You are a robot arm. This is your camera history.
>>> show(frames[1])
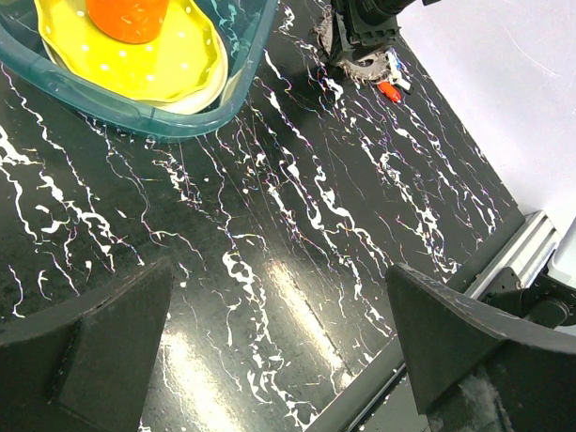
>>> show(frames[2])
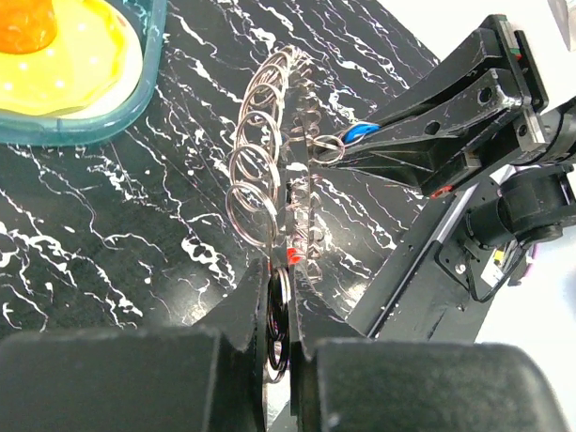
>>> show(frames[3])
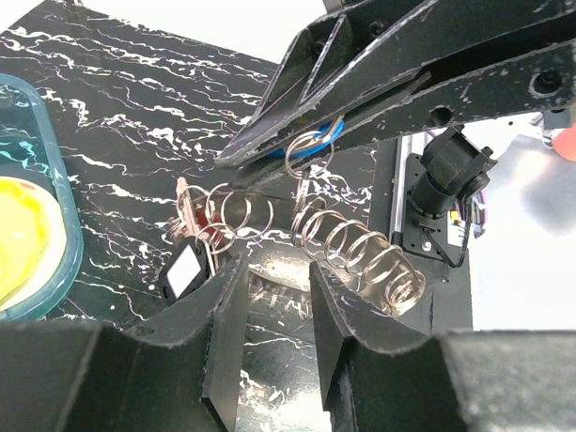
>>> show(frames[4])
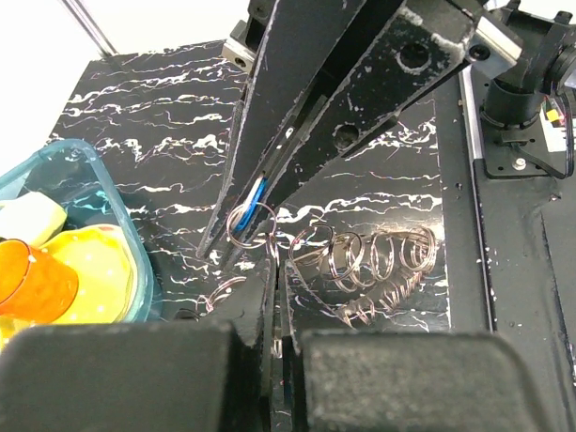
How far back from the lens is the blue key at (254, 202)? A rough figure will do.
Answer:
about 14 cm
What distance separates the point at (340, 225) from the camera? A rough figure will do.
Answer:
about 46 cm
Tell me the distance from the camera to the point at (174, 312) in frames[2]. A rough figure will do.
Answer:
about 38 cm
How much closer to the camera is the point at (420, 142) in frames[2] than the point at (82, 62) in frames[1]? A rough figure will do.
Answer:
15 cm
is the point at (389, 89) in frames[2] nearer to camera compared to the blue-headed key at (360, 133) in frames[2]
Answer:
no
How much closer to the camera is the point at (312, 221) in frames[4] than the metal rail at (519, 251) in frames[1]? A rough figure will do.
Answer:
18 cm
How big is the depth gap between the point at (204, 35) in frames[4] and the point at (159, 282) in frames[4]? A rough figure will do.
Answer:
about 26 cm
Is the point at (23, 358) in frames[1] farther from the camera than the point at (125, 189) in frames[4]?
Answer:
no
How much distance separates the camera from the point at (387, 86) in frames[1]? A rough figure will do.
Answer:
about 65 cm
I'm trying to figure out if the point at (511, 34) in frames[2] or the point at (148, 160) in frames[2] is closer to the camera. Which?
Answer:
the point at (511, 34) in frames[2]
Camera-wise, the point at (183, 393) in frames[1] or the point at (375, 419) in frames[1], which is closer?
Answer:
the point at (183, 393) in frames[1]
